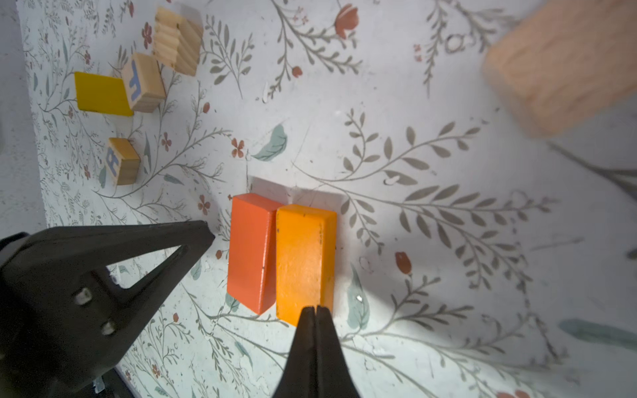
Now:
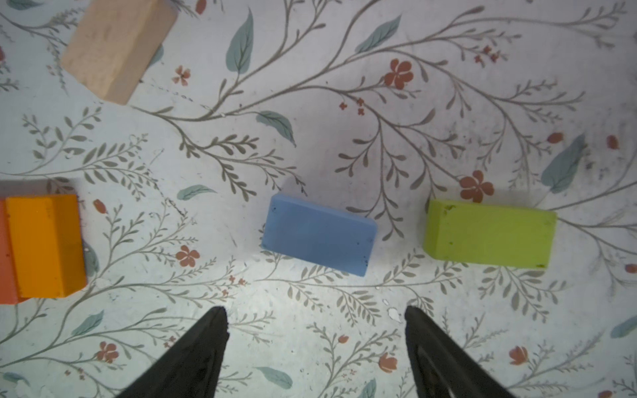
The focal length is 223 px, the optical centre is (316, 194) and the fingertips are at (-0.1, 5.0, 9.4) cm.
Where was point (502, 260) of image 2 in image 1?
out of view
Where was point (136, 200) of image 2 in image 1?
[470, 286]
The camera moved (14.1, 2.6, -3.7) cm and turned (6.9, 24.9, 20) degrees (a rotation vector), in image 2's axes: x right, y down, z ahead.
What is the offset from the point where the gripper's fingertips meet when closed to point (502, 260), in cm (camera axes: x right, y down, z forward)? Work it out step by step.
Match in image 1: out of view, so can't triangulate
Estimated depth ≈ 12.0 cm
Right of the camera ≈ 10.1 cm
Down from the camera ≈ 3.4 cm
From the fingertips = (right, down, depth) - fingertips = (10.1, 3.4, 12.0) - (-0.1, 5.0, 9.4) = (10.2, -1.6, 2.6) cm
Would closing now pinch that exact spot? no
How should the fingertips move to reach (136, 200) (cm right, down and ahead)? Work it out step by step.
Match in image 1: (470, 286)
Lens distortion: small
Without the rotation = (470, 286) rotated by (-6.9, -24.9, -20) degrees = (380, 262)
Disparity in x = 380 - 136 = 244 px
Pixels from centre = 380 - 316 = 64 px
Depth = (focal length × move right - pixels from centre × move ahead) / disparity = (223 × 14.1 - 64 × (-3.7)) / 244 = (3144.3 - (-236.8)) / 244 = 3381.1 / 244 = 13.9 cm
Right of the camera = (x - centre x) × depth / focal length = (136 - 316) × 13.9 / 223 = -11.2 cm
Down from the camera = (y - centre y) × depth / focal length = (200 - 194) × 13.9 / 223 = 0.4 cm
From the fingertips = (right, down, depth) - fingertips = (-11.2, 0.4, 13.9) - (-0.1, 5.0, 9.4) = (-11.1, -4.6, 4.5) cm
Would closing now pinch that exact spot? no
